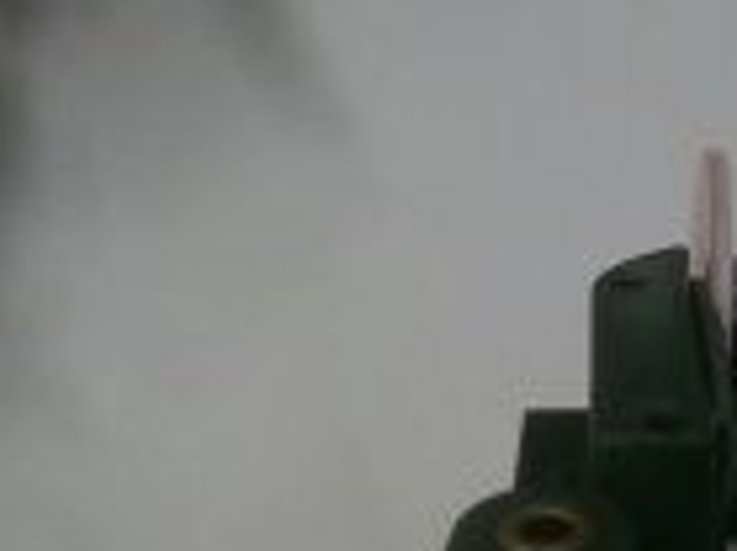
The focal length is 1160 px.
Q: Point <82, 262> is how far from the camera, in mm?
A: 302 mm
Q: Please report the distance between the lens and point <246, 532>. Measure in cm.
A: 24.9 cm
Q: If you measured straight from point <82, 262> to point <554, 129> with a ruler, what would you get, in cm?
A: 12.0 cm
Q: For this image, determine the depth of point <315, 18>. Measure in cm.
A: 33.0 cm
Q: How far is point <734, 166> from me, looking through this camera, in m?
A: 0.265 m
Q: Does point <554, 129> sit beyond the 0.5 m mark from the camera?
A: no
